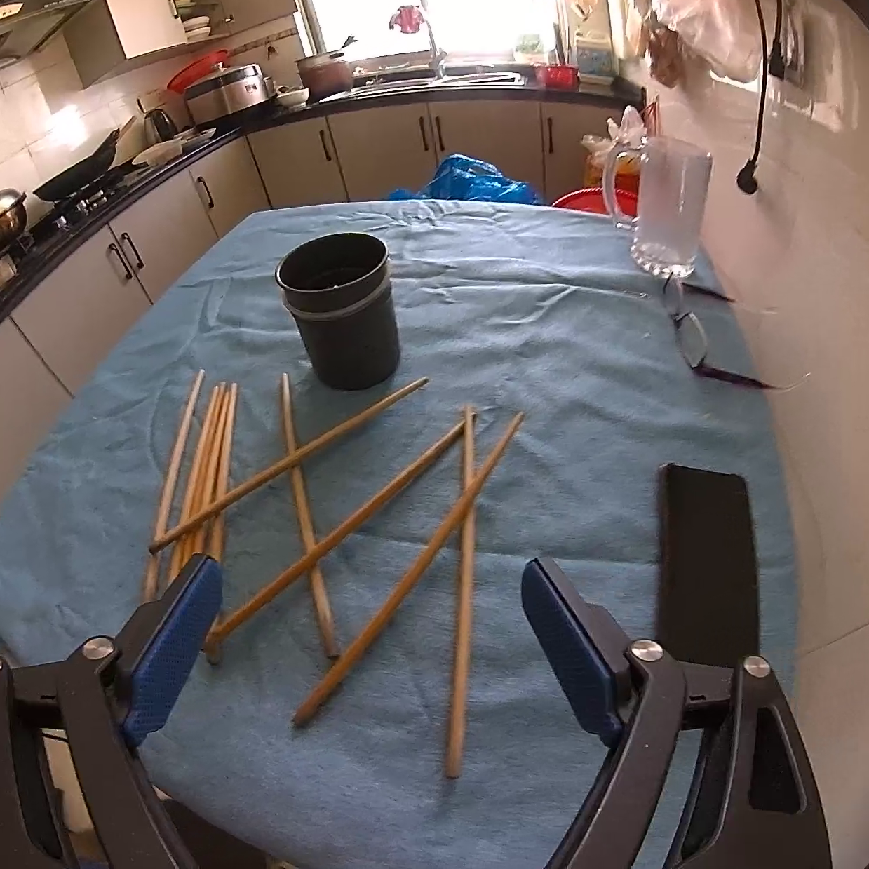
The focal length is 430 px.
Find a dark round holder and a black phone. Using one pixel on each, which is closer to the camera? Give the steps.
Dark round holder: pixel (329, 268), depth ≈ 32.2 cm
Black phone: pixel (708, 620), depth ≈ 17.5 cm
Comparison: 17.5 < 32.2
Answer: black phone
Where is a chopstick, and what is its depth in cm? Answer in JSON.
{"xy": [372, 411], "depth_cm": 31.2}
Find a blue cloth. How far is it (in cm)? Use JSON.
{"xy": [528, 310], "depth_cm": 36.6}
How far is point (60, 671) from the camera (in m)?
0.061
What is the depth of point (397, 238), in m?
0.494
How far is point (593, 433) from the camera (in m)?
0.277
